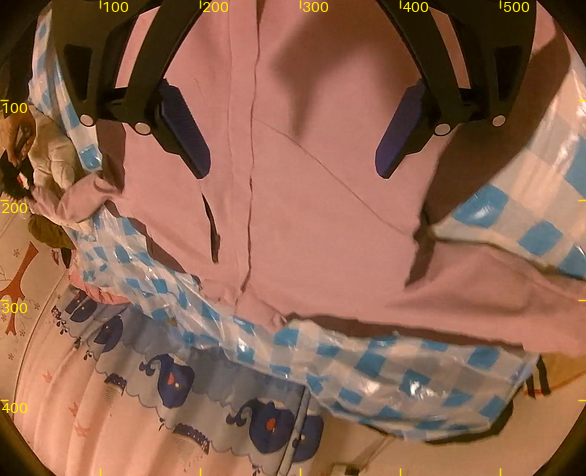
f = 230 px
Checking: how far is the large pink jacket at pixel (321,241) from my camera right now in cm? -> 24.2cm
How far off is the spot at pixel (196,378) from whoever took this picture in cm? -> 68.3cm
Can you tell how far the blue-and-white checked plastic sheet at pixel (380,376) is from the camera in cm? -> 38.1cm
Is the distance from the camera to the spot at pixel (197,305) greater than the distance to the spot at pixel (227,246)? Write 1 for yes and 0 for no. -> 1
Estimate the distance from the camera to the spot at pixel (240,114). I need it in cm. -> 18.1cm
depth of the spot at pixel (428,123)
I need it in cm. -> 6.4cm
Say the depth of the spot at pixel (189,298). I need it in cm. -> 52.7cm
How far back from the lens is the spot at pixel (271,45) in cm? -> 12.3cm
